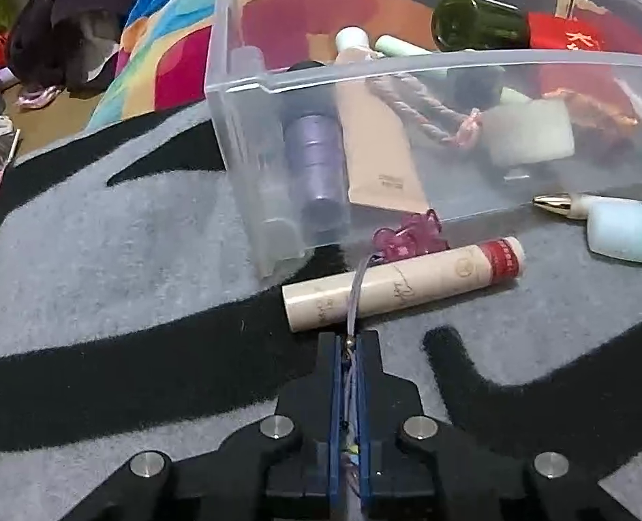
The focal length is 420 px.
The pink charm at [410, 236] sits 0.144 metres from the camera.
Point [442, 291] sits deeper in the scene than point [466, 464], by 0.063 metres.
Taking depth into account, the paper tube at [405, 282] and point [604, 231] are 0.086 metres apart.
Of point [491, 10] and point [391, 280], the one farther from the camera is point [491, 10].
